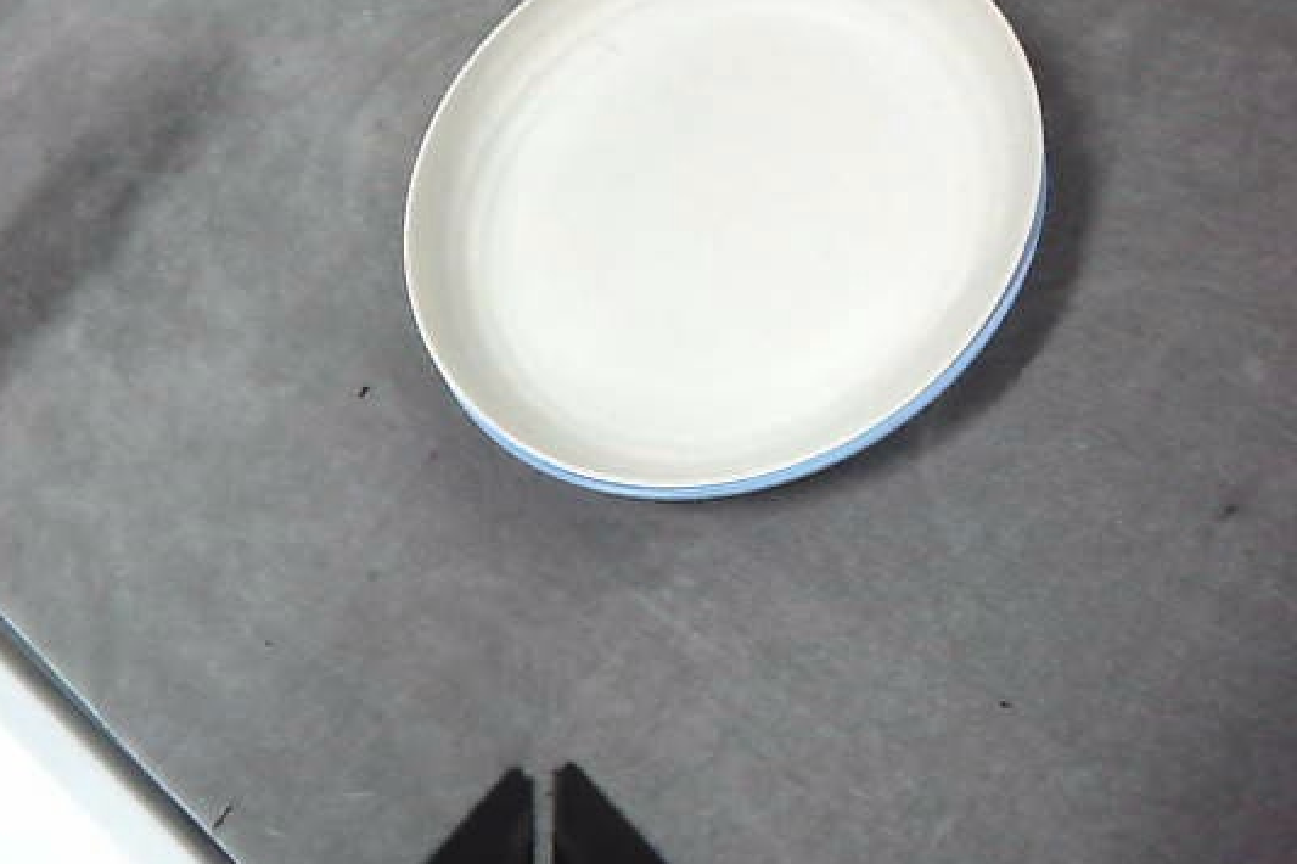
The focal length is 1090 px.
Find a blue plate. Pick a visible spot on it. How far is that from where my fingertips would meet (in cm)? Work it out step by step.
Where the fingertips would meet: at (546, 802), depth ≈ 12.3 cm
Blue plate: at (762, 475), depth ≈ 31.7 cm
Forward = object depth - fingertip depth = 31.7 - 12.3 = 19.4 cm
Right of the fingertips ≈ 6.4 cm
Down from the fingertips ≈ -4.8 cm
Total distance = √(forward² + right² + down²) = √(19.4² + 6.4² + (-4.8)²) = 21.0 cm
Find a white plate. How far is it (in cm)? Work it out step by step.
Pixel: (726, 203)
Opposite edges: (405, 229), (1040, 229)
Apparent size = 1040 - 405 = 635 px
Real size ≈ 20.3 cm
Distance = focal length · real size / apparent size = 1090 · 20.3 / 635 = 34.8 cm
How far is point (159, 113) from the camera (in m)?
0.50
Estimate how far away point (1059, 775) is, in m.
0.29
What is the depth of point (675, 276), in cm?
37.1
